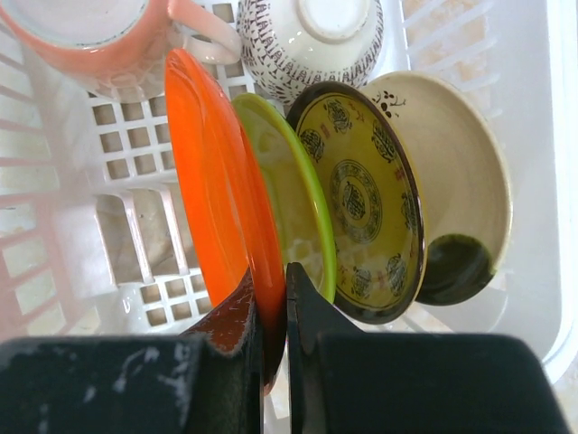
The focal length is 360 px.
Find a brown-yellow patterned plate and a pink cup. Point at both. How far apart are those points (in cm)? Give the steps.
Brown-yellow patterned plate: pixel (356, 153), depth: about 21.2 cm
Pink cup: pixel (111, 44), depth: about 17.2 cm
Gap in the image plane: about 13.6 cm
Depth gap = 21.2 - 17.2 = 4.0 cm
Total distance = sqrt(gap in the image plane^2 + depth gap^2) = sqrt(13.6^2 + 4.0^2) = 14.2 cm
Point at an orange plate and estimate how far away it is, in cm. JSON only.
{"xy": [249, 244], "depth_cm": 9.9}
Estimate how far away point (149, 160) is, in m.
0.266
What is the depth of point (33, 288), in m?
0.184
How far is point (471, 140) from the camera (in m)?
0.176
